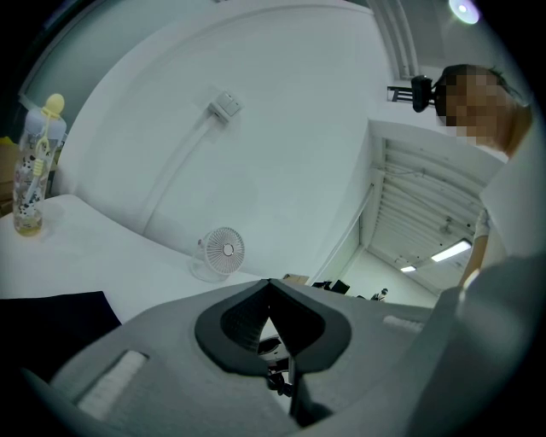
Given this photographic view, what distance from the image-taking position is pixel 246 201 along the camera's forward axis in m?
0.57

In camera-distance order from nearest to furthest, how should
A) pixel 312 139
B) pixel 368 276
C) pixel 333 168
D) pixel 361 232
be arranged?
pixel 312 139 → pixel 333 168 → pixel 361 232 → pixel 368 276

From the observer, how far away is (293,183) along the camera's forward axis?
70.5cm

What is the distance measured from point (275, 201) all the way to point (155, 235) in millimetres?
560

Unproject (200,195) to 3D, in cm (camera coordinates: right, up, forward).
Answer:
(-25.6, 7.8, 43.6)

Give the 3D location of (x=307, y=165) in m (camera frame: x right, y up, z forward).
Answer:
(0.215, 0.300, 0.711)

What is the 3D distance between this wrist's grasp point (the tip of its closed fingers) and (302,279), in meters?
1.55

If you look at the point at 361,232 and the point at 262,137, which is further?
the point at 361,232

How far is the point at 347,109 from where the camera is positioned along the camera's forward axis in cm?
73.3

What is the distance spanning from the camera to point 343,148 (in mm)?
885

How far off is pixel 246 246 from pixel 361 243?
5720 millimetres

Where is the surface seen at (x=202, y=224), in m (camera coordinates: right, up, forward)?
(-0.272, -0.031, 0.480)

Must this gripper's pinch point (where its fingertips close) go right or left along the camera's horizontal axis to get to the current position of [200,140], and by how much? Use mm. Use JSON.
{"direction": "left", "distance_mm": 242}

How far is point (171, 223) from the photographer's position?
1.321ft

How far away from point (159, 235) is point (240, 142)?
458 millimetres

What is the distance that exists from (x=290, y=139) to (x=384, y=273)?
21.344 feet

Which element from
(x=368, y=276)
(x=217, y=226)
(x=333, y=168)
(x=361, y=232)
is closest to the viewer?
(x=217, y=226)

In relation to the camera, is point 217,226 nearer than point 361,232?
Yes

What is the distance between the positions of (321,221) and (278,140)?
82.2 cm

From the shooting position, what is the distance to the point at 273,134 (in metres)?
0.51

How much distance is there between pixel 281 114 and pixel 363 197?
6.484 feet

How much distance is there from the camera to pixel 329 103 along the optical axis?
612mm

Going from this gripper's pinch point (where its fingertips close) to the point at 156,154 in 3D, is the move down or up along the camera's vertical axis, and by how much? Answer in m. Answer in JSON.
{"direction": "up", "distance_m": 0.241}

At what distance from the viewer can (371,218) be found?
2868 mm

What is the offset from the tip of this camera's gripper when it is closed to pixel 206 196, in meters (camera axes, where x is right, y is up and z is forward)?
(-0.250, 0.127, 0.340)

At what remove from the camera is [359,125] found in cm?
91.9
